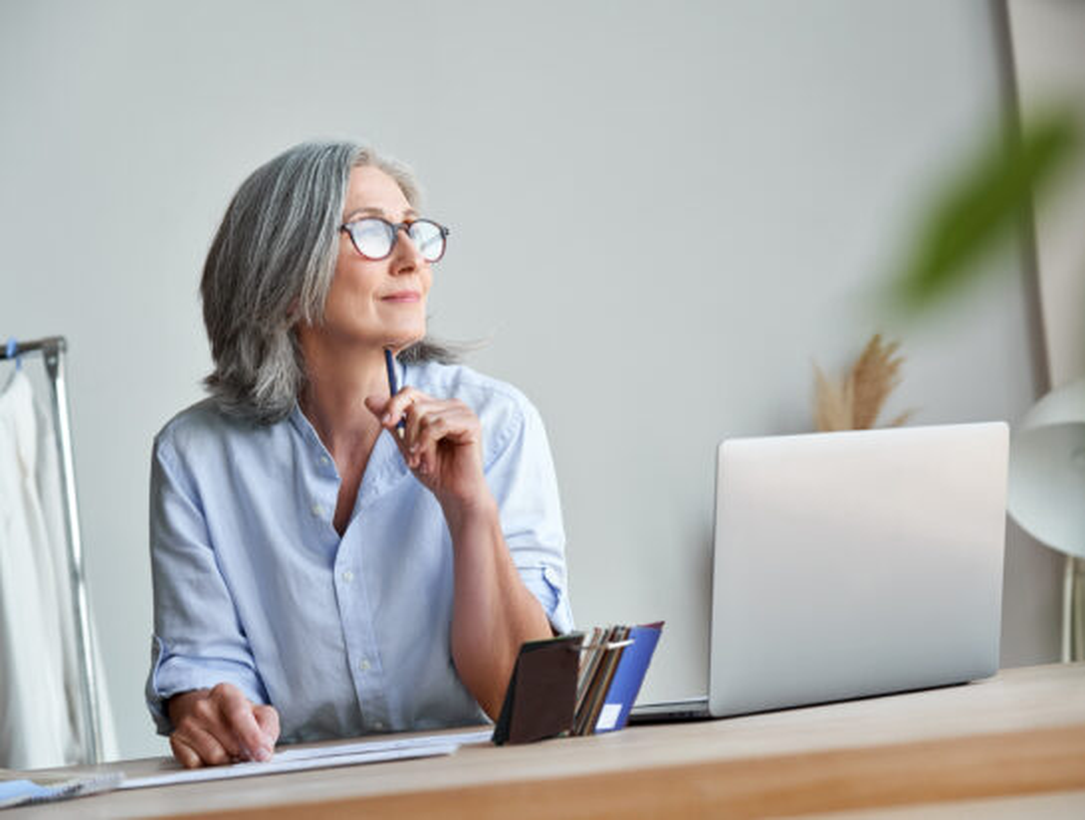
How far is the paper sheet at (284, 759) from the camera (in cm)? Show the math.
Endpoints: (124, 780), (491, 740)
Real size ≈ 29.3 cm
Size in the image = sqrt((491 - 124)^2 + (780 - 740)^2) = 369 px
Focal length ≈ 2330 px
Distance from the camera = focal length * real size / size in the image = 2330 * 29.3 / 369 = 185.0 cm
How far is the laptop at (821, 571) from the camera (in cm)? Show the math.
Endpoints: (634, 718), (1007, 427)
Real size ≈ 38.5 cm
Size in the image = sqrt((1007 - 634)^2 + (718 - 427)^2) = 473 px
Distance from the camera = focal length * real size / size in the image = 2330 * 38.5 / 473 = 189.7 cm
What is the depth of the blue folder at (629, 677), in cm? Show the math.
Endpoints: (649, 623), (608, 732)
Real size ≈ 9.4 cm
Size in the image = sqrt((649 - 608)^2 + (732 - 623)^2) = 116 px
Distance from the camera = focal length * real size / size in the image = 2330 * 9.4 / 116 = 188.8 cm
